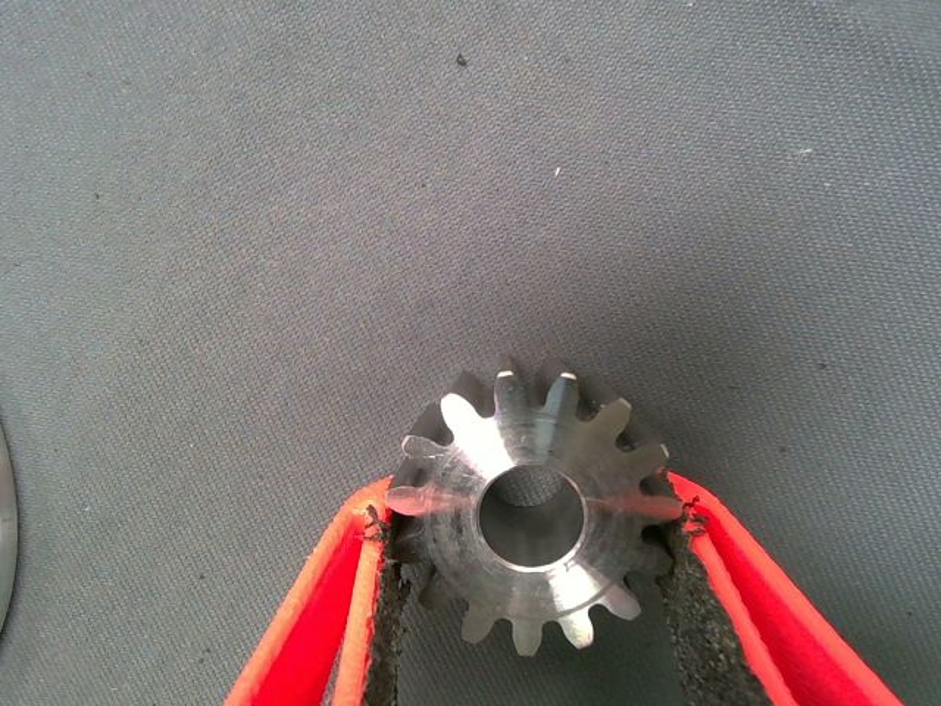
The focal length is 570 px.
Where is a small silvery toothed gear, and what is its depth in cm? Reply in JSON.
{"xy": [527, 491], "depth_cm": 9.4}
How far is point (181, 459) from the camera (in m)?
0.11
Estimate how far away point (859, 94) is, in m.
0.10
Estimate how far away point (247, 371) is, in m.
0.11
